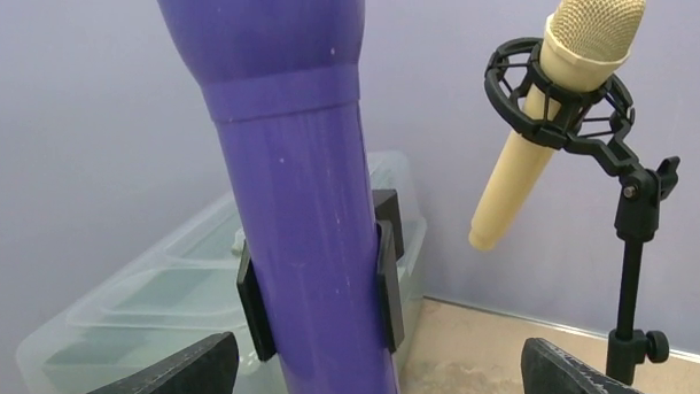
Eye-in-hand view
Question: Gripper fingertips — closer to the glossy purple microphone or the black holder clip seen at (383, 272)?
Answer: The black holder clip is the closer one.

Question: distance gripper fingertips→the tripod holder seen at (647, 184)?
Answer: 204 mm from the fingertips.

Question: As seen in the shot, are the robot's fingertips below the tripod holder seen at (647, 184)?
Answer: Yes.

